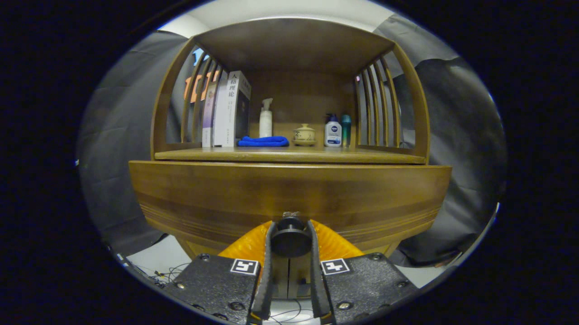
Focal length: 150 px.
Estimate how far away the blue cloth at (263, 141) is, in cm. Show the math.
True size ≈ 13.8 cm
Opposite edges: (239, 141), (288, 141)
Size in the image = 288 - 239 = 49 px
Distance = focal length · true size / size in the image = 150 · 13.8 / 49 = 42.2 cm
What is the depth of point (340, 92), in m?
0.495
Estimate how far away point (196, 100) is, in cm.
30.1
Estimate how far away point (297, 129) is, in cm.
45.5
